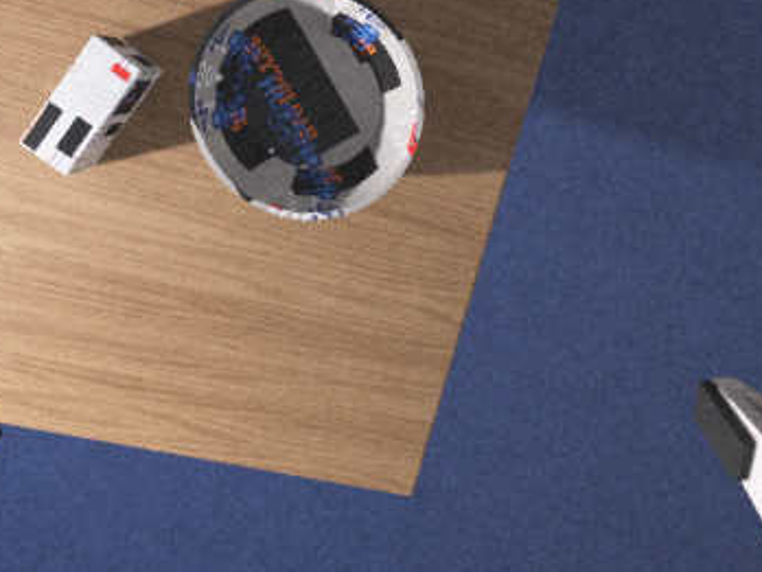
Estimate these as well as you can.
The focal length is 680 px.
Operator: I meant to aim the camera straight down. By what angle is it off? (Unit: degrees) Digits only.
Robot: 18
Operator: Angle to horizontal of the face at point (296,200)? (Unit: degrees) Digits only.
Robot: 72
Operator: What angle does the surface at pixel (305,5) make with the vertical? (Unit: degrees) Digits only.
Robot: 20
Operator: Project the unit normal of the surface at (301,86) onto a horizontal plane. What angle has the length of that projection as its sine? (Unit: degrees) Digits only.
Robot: 0
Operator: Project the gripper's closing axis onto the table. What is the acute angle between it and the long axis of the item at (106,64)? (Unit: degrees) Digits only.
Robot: 50
